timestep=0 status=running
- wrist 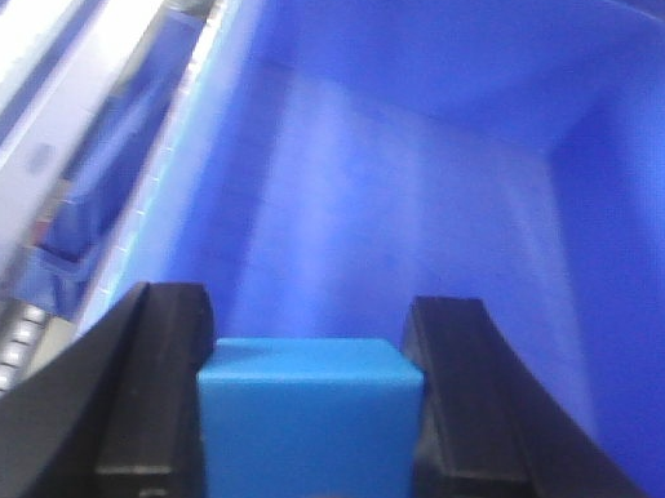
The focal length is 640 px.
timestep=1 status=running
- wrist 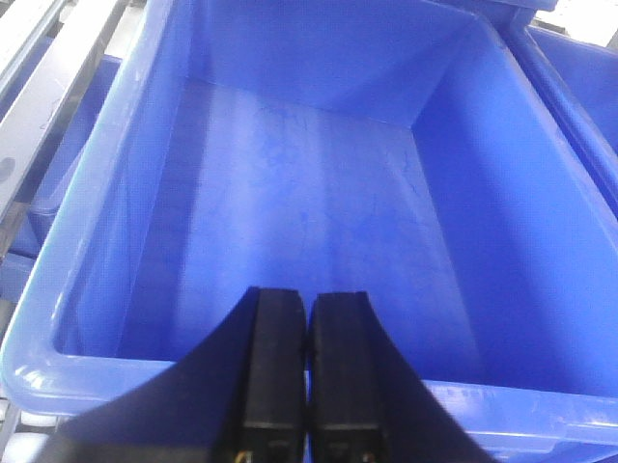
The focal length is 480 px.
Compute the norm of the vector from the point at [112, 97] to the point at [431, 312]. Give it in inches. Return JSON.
{"result_in": 12.8}
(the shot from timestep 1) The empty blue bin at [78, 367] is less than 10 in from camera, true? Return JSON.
{"result": true}
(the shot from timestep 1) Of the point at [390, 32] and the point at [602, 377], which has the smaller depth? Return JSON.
{"result": "point at [602, 377]"}
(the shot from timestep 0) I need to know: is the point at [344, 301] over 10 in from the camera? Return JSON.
{"result": true}
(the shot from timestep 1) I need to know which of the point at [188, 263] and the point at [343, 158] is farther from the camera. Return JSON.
{"result": "point at [343, 158]"}
